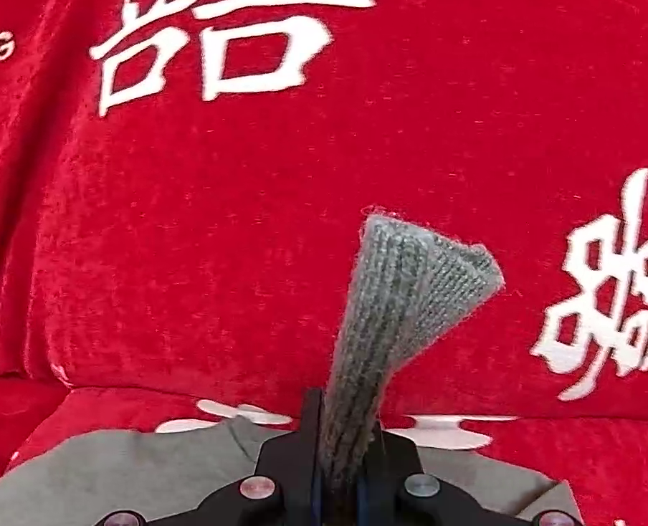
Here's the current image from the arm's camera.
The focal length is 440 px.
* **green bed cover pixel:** Green bed cover not visible.
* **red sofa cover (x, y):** x=417, y=73
